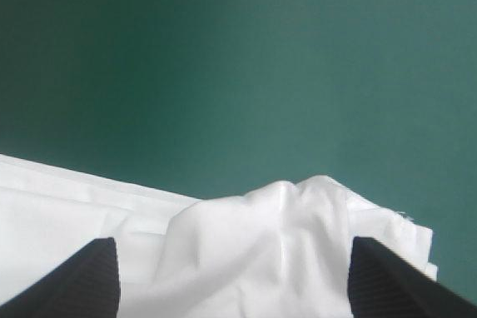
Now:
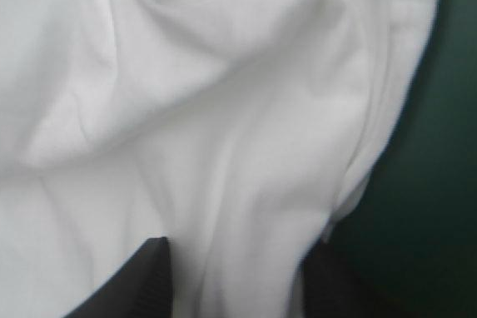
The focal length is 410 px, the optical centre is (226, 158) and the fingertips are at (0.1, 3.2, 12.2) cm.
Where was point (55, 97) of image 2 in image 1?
[222, 286]
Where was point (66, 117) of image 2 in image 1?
[226, 303]
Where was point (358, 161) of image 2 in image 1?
out of view
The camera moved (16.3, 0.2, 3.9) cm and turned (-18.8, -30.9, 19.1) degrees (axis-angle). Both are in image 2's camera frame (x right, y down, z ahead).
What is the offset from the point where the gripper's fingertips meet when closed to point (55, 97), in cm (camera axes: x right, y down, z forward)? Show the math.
Match in image 1: (222, 286)
Lens distortion: small
Without the rotation = (222, 286) rotated by (18.8, 30.9, -19.1) degrees = (485, 109)
Shift in x = 485 − 55 = 430 px
Pixels from centre = 485 − 226 = 259 px
Depth = (focal length × move right − pixels from centre × move ahead) / shift = (410 × 16.3 − 259 × 3.9) / 430 = (6683 − 1010.1) / 430 = 5672.9 / 430 = 13.2 cm
Right of the camera = (x − centre x) × depth / focal length = (55 − 226) × 13.2 / 410 = -5.5 cm
Down from the camera = (y − centre y) × depth / focal length = (97 − 158) × 13.2 / 410 = -2.0 cm
Offset = (right, down, depth) − fingertips = (-5.5, -2.0, 13.2) − (0.1, 3.2, 12.2) = (-5.6, -5.2, 1.0) cm
If I closed now, would that point be between the fingertips? no
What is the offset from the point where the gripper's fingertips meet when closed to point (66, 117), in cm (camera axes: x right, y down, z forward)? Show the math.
Match in image 1: (226, 303)
Lens distortion: small
Without the rotation = (226, 303) rotated by (18.8, 30.9, -19.1) degrees = (495, 125)
Shift in x = 495 − 66 = 429 px
Pixels from centre = 495 − 226 = 269 px
Depth = (focal length × move right − pixels from centre × move ahead) / shift = (410 × 16.3 − 269 × 3.9) / 429 = (6683 − 1049.1) / 429 = 5633.9 / 429 = 13.1 cm
Right of the camera = (x − centre x) × depth / focal length = (66 − 226) × 13.1 / 410 = -5.1 cm
Down from the camera = (y − centre y) × depth / focal length = (117 − 158) × 13.1 / 410 = -1.3 cm
Offset = (right, down, depth) − fingertips = (-5.1, -1.3, 13.1) − (0.1, 3.2, 12.2) = (-5.2, -4.5, 0.9) cm
If I closed now, would that point be between the fingertips? no
